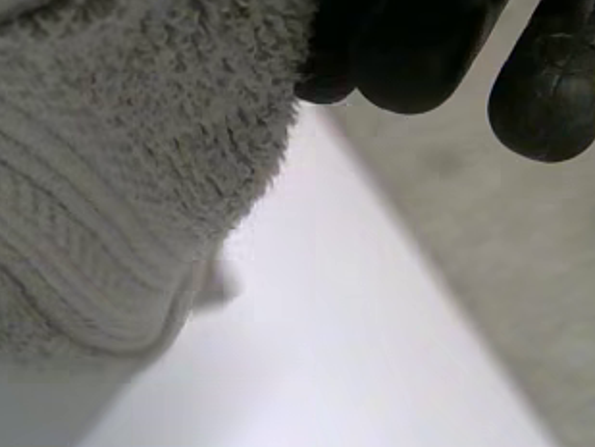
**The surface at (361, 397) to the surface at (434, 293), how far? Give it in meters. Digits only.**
0.181

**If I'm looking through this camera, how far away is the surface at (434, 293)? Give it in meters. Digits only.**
0.691

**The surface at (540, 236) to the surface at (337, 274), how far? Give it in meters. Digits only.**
0.199

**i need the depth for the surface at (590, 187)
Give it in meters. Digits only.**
0.642

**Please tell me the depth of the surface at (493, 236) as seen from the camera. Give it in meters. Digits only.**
0.686

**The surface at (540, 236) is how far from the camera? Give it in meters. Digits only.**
0.668

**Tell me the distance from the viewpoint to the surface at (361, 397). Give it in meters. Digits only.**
0.539

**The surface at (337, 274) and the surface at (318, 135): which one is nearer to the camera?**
surface at (337, 274)

